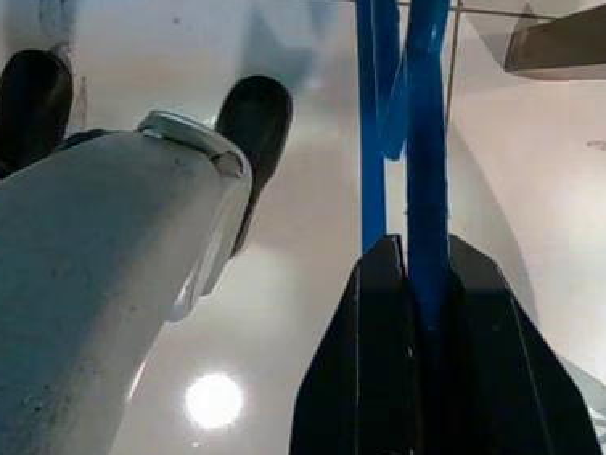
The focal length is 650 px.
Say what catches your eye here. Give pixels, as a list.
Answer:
- blue hanger (428,113)

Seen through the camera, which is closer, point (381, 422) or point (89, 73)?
point (381, 422)

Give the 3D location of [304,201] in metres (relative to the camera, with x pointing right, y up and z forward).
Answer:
(0.003, 0.026, 0.644)

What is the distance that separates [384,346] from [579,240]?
641 millimetres

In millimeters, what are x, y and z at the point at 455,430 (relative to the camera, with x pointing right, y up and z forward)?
(18, -23, 74)

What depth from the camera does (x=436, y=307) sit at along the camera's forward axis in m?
0.082

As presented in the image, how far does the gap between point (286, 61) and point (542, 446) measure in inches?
22.89

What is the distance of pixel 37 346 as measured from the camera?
0.460ft

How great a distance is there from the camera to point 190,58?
61.9cm

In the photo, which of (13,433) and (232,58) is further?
(232,58)

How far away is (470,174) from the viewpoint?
25.01 inches

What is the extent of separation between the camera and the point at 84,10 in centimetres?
61.7

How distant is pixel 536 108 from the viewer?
2.015 feet

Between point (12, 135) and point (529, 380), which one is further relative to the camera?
point (12, 135)

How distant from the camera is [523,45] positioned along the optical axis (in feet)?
1.794

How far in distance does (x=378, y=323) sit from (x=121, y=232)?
0.125 m

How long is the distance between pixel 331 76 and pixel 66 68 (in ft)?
0.824

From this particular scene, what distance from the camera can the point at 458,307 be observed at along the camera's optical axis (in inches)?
3.19
